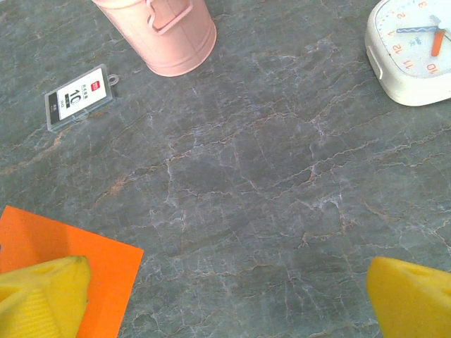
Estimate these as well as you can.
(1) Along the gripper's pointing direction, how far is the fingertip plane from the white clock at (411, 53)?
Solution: Around 15.8 centimeters forward.
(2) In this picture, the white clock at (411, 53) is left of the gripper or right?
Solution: Right, judging by the image.
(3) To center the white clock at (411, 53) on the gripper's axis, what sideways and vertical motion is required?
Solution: Move the gripper 14.0 centimeters right and 5.9 centimeters up.
